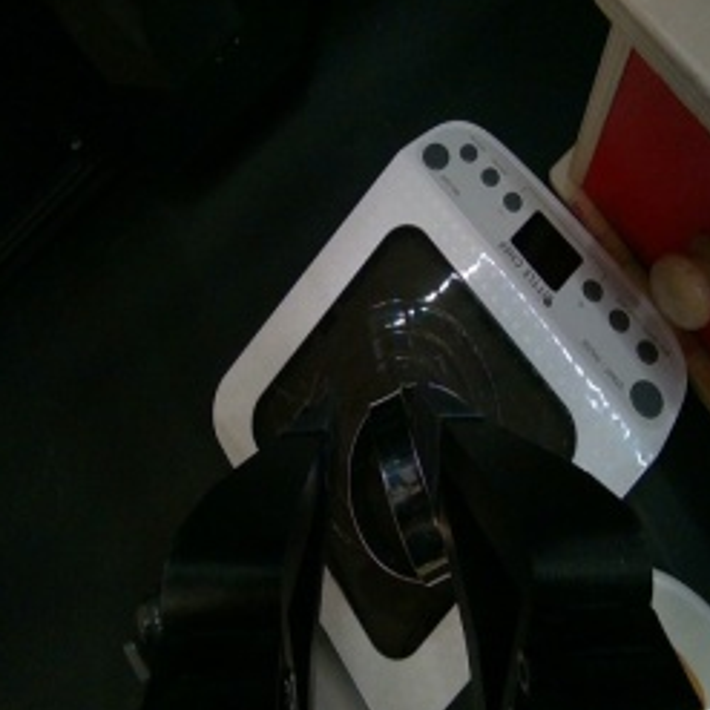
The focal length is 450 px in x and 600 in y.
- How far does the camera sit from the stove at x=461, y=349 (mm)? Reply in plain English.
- Depth: 202 millimetres.
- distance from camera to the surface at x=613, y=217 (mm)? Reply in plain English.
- Approximately 201 millimetres.
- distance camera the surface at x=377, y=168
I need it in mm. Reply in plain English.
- About 252 millimetres.
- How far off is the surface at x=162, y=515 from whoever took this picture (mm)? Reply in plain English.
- I'd say 246 millimetres.
